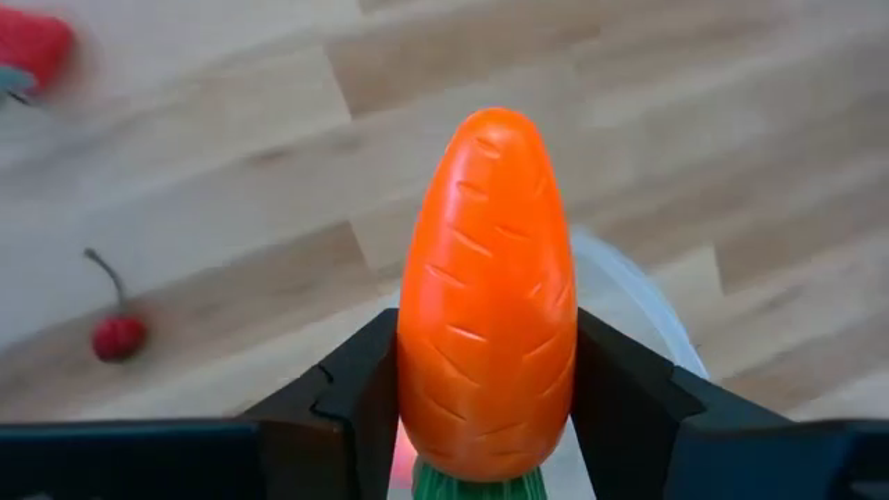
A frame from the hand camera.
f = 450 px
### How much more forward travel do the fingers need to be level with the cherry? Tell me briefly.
Roughly 8.2 centimetres.

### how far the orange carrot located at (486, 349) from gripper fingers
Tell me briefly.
3.0 centimetres in a straight line.

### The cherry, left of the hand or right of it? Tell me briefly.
Left, no doubt.

